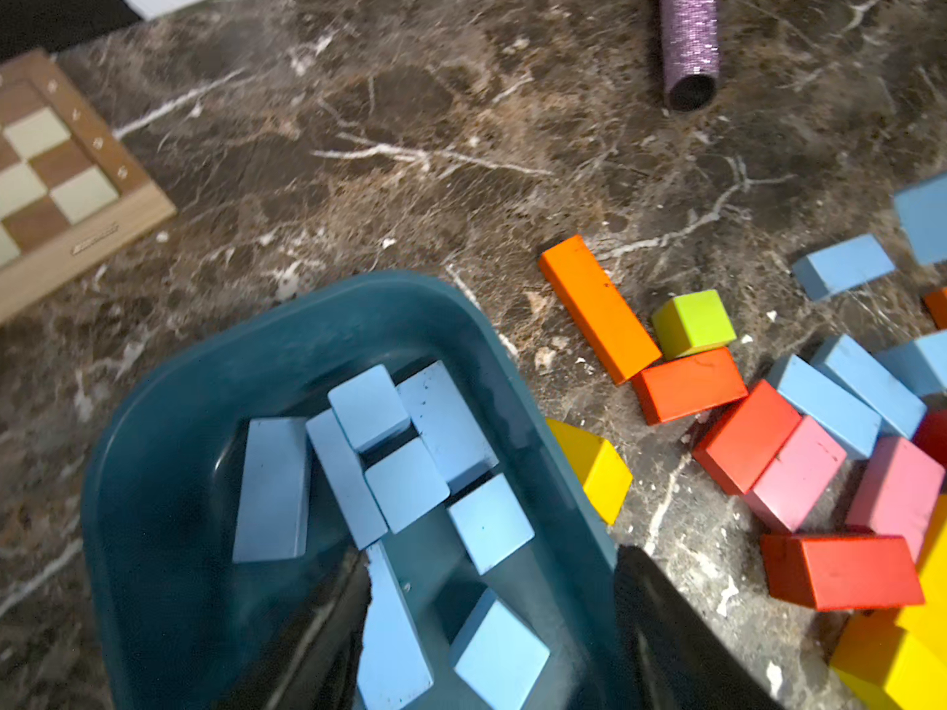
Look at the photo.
- Measure how far the tray at (160, 482) is from the gripper's fingertips. No need to be exact.
- 6 in
